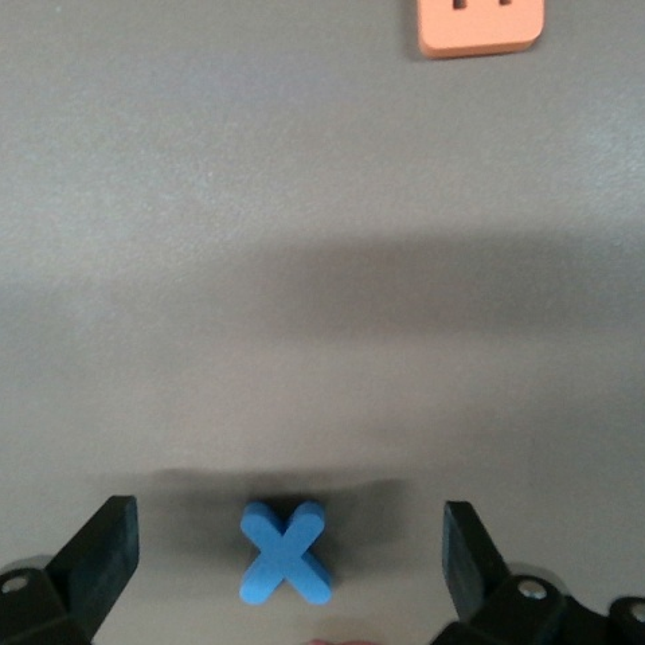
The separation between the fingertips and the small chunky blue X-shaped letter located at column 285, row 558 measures 10 millimeters.
